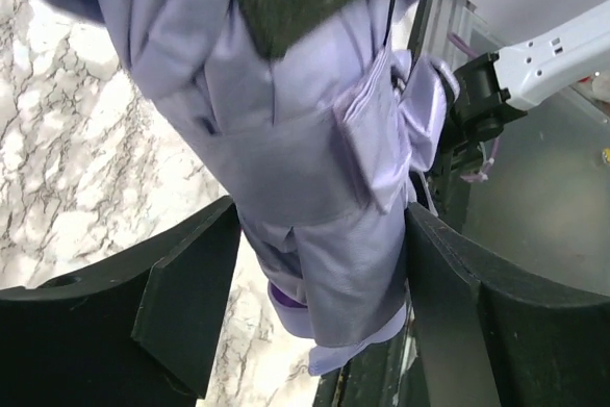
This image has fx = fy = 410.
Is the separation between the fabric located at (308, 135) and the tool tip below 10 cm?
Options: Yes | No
Yes
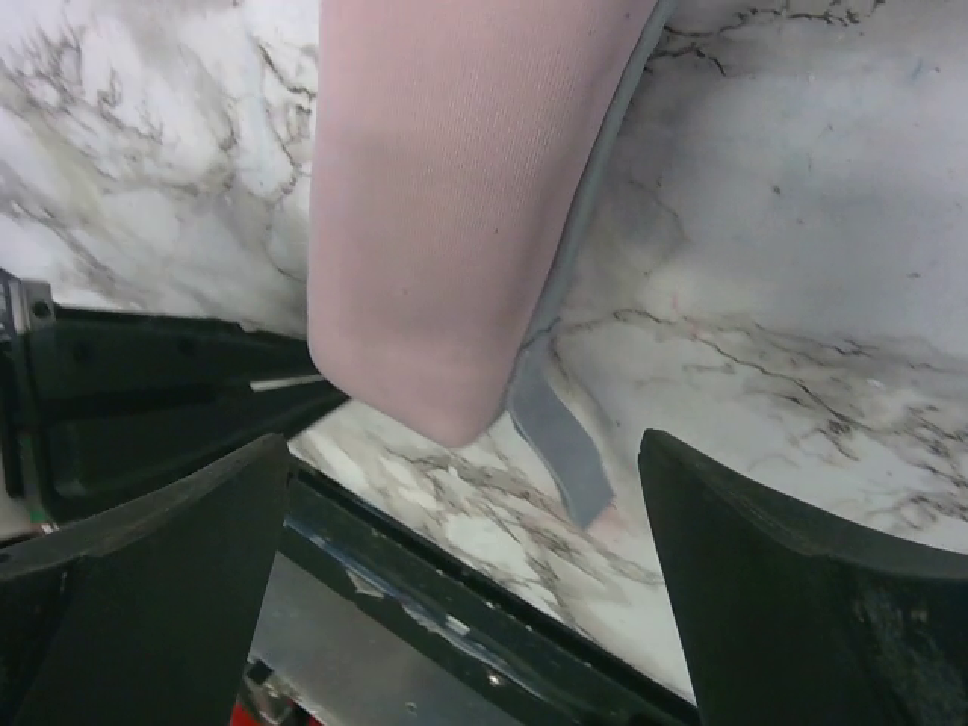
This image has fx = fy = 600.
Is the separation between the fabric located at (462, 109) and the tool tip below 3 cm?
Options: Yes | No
No
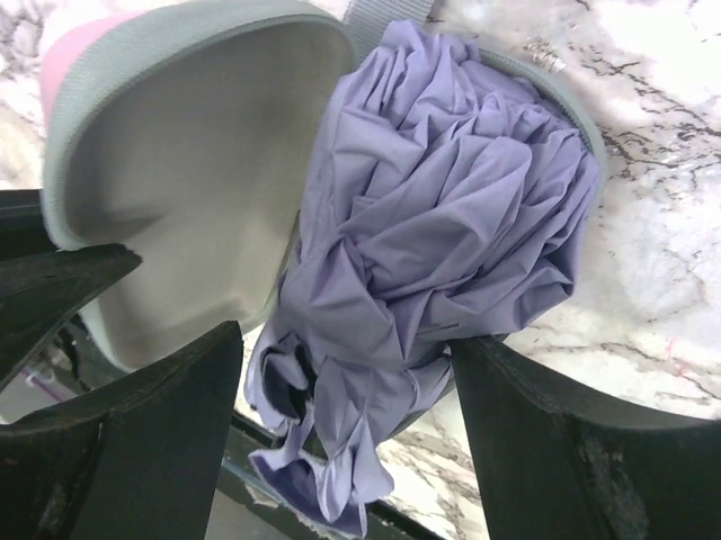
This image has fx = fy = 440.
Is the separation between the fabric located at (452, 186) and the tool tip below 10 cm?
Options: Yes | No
Yes
